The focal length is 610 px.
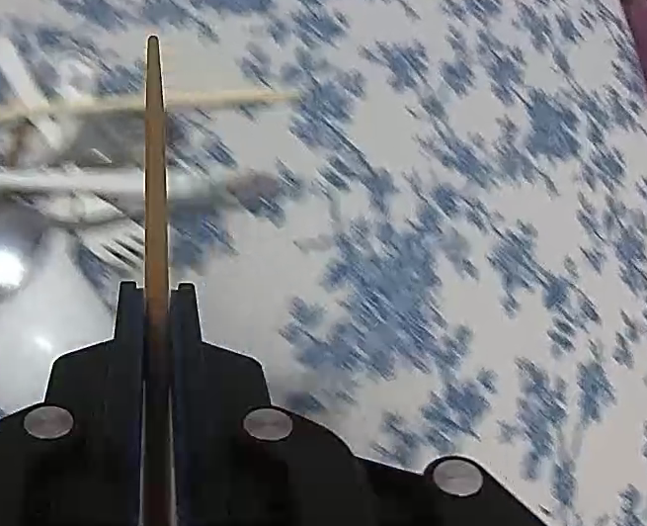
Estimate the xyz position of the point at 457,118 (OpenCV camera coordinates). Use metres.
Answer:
(0.085, -0.085, 0.363)

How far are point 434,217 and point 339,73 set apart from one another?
101mm

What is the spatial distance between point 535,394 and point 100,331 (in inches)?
8.44

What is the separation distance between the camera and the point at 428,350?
0.937 ft

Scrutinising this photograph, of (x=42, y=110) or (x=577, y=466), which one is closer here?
(x=42, y=110)

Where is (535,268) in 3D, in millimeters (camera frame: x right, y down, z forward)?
(122, 7, 334)

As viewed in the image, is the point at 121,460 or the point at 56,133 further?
the point at 56,133

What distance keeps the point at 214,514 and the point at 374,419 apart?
7.67 inches

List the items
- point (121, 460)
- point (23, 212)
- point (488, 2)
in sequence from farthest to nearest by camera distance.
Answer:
point (488, 2) → point (23, 212) → point (121, 460)

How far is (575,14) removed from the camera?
19.39 inches

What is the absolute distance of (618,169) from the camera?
40.8 cm

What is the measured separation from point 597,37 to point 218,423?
1.735 ft

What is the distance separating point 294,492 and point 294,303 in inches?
7.77

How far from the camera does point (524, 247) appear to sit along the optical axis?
33.7 centimetres

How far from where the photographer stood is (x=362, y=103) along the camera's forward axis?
1.110 feet

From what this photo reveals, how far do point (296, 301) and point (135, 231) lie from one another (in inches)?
3.04

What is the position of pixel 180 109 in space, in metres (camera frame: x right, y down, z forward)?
(-0.071, -0.077, 0.292)

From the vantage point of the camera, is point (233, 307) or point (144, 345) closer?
point (144, 345)

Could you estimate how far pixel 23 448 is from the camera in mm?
71

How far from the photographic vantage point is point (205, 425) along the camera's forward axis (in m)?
0.086

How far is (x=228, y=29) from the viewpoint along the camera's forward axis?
329mm

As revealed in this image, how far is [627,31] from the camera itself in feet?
1.724

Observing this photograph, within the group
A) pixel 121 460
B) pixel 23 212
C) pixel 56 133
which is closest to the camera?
pixel 121 460
